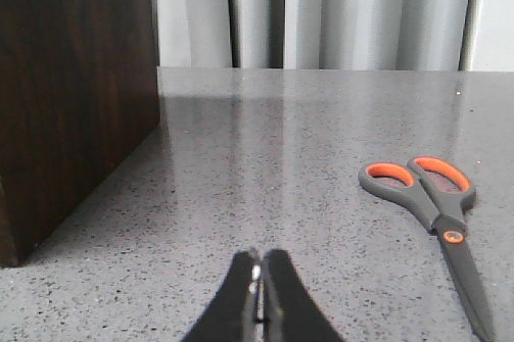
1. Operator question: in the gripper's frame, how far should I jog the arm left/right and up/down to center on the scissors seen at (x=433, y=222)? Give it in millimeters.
right 108 millimeters, then down 81 millimeters
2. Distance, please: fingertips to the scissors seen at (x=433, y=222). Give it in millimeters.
223 millimeters
